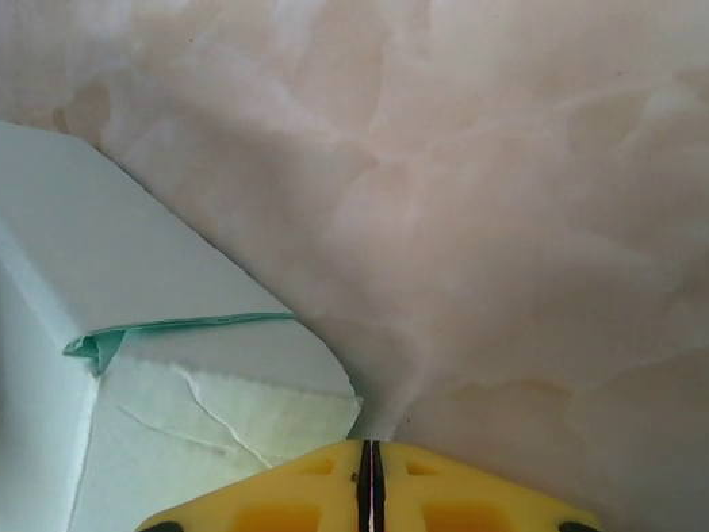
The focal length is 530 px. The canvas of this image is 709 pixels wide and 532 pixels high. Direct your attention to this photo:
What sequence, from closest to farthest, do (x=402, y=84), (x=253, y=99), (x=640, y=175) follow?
(x=640, y=175)
(x=402, y=84)
(x=253, y=99)

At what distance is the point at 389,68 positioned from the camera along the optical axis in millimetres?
91

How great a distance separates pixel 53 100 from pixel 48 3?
0.106ft

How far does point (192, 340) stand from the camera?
8.5 centimetres

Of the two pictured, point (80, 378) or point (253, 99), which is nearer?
point (80, 378)

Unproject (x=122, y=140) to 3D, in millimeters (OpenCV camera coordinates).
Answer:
(-65, -35, 150)

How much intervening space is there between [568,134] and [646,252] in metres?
0.019

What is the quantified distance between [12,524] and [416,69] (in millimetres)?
109

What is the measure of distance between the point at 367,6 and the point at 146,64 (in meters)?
0.073

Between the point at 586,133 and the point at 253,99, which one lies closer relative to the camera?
the point at 586,133

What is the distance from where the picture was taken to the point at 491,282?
0.264 ft

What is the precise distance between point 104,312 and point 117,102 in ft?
0.301

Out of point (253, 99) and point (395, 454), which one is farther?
point (253, 99)

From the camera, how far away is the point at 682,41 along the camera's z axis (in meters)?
0.063

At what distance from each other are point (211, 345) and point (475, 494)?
0.149 feet

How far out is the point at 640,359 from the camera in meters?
0.068

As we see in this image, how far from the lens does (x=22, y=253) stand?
8.9cm

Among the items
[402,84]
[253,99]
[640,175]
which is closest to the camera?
[640,175]

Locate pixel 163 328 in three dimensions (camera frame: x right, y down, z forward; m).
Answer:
(-0.030, 0.010, 0.085)

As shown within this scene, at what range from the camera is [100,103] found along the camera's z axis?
0.514 feet

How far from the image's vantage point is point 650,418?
67 mm

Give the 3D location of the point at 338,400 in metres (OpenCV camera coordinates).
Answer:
(-0.002, 0.022, 0.088)

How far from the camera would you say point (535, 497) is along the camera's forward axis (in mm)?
68
